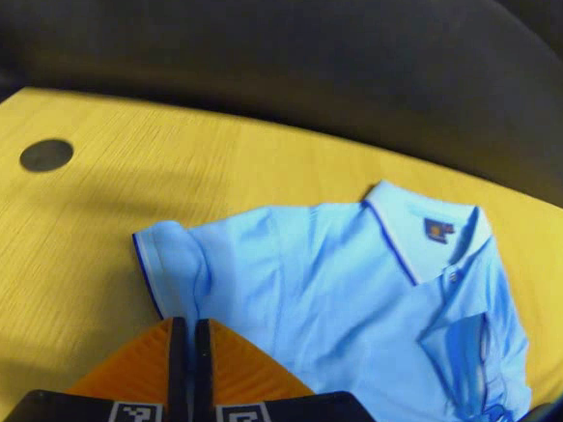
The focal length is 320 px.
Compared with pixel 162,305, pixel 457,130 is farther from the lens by 15.9 cm.
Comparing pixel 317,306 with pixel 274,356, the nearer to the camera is pixel 274,356.
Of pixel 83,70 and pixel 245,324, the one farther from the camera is pixel 83,70.
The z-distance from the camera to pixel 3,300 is 12.6 cm.
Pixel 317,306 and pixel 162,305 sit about 10.3 cm from each other.
